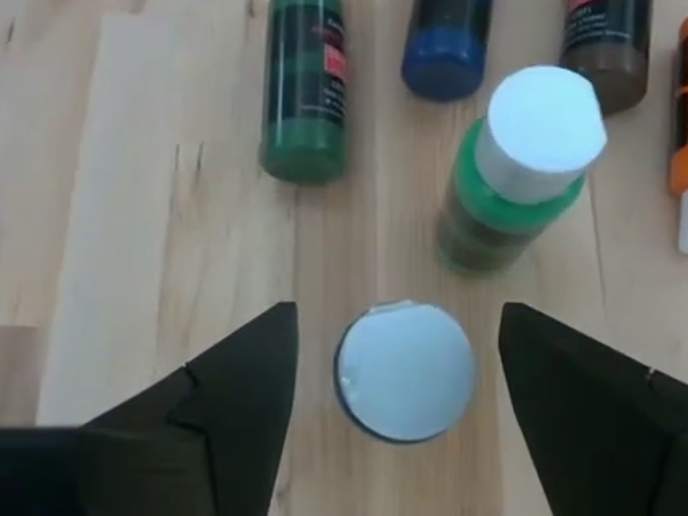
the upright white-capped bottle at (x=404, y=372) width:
2.8cm.
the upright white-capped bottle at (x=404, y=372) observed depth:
10.1cm.
